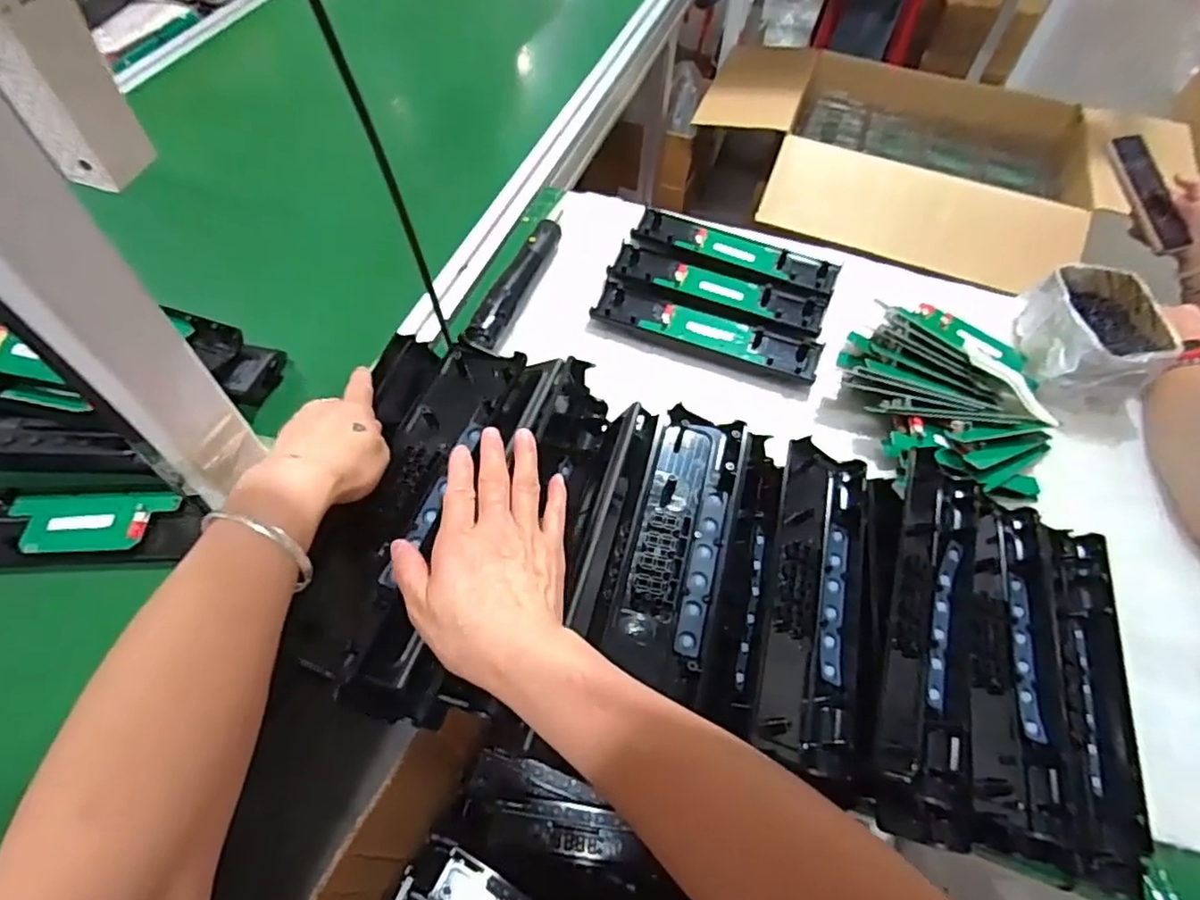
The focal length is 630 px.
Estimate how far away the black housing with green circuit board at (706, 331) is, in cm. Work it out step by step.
Edge pixels: (598, 300), (817, 368)
Actual size across the line of sight: about 24.8 cm
Apparent size = sqrt((817 - 598)^2 + (368 - 300)^2) = 229 px
Depth = focal length * actual size / apparent size = 630 * 24.8 / 229 = 68.2 cm
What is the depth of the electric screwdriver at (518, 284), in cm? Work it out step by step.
Edge pixels: (553, 221), (476, 346)
Actual size across the line of sight: about 16.2 cm
Apparent size = sqrt((553 - 476)^2 + (346 - 221)^2) = 147 px
Depth = focal length * actual size / apparent size = 630 * 16.2 / 147 = 69.4 cm
